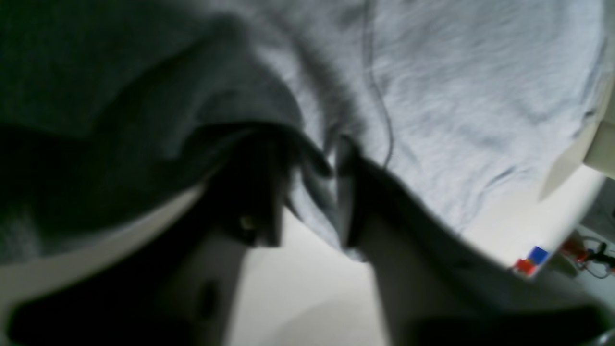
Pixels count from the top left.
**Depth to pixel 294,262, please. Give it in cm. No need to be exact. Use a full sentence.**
Pixel 294,262 is at a depth of 17 cm.

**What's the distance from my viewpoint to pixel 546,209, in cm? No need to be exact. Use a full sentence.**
The depth of pixel 546,209 is 58 cm.

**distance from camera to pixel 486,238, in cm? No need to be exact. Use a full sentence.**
Pixel 486,238 is at a depth of 40 cm.

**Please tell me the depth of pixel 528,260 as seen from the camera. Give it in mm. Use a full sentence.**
Pixel 528,260 appears at a camera distance of 694 mm.

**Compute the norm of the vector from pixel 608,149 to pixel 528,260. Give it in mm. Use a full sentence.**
distance from pixel 608,149 to pixel 528,260 is roughly 328 mm

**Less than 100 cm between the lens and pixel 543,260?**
Yes.

